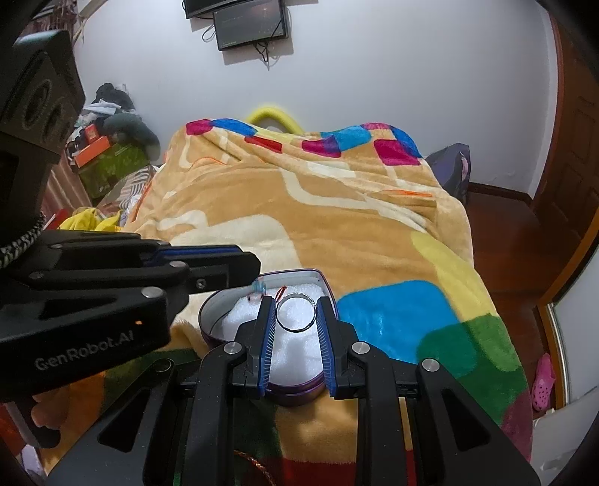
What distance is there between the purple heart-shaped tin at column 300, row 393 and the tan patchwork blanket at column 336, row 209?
8.5 inches
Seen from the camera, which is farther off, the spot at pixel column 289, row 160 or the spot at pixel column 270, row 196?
the spot at pixel column 289, row 160
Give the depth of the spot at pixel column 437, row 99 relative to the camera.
36.6 inches
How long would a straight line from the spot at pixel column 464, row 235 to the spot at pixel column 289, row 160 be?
16.7 inches
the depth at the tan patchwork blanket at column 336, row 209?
11.0 inches
